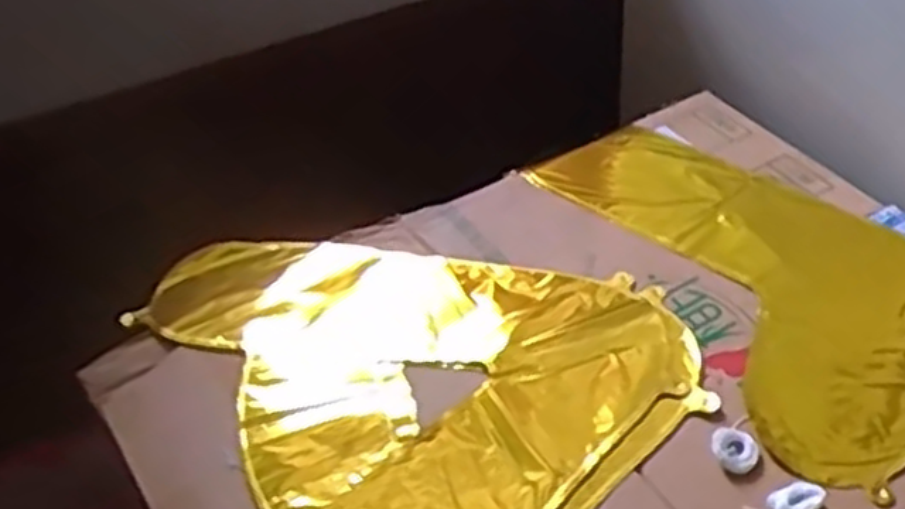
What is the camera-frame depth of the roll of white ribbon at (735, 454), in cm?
62.1
